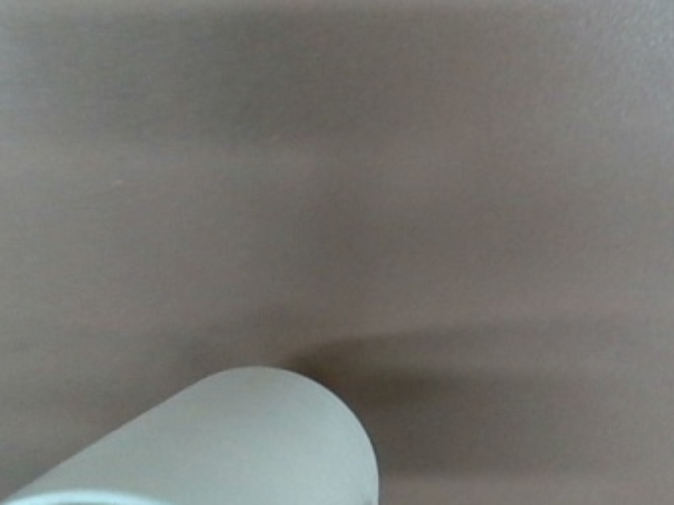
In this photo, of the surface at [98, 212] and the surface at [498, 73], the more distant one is the surface at [98, 212].
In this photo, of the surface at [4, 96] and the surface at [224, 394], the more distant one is the surface at [4, 96].
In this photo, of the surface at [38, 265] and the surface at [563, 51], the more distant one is the surface at [38, 265].
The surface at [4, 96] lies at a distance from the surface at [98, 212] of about 37 mm.
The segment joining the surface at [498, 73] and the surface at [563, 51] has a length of 15 mm.
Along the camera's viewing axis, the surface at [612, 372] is 186 mm out.
